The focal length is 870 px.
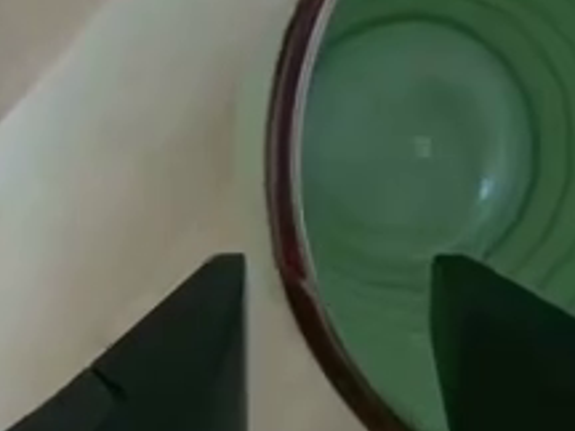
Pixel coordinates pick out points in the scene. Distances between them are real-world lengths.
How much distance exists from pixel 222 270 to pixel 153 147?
10.1 centimetres

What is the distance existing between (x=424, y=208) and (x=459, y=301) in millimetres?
98

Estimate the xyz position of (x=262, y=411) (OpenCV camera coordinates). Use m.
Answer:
(-0.006, 0.044, 0.202)

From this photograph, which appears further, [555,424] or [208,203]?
[208,203]

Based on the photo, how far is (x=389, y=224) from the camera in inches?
7.64

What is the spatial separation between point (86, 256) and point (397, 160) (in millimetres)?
72

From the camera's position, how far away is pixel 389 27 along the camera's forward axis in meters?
0.186

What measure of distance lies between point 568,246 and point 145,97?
0.314 ft

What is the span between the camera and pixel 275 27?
20.0cm

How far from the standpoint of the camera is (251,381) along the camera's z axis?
201mm

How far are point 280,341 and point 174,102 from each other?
0.197ft

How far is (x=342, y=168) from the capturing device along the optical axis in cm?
19.1

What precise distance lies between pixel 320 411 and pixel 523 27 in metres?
0.097

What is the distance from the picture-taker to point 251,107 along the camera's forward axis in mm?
199

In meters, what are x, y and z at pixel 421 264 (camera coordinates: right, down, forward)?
(0.030, 0.011, 0.196)

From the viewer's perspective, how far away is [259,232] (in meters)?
0.200

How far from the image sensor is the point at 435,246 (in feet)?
0.641

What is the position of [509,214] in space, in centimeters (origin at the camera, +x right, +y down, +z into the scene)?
(4.8, 0.0, 19.1)

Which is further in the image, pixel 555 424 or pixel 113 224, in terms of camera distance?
pixel 113 224

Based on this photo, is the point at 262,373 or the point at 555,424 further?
the point at 262,373

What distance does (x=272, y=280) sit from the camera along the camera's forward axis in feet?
0.658
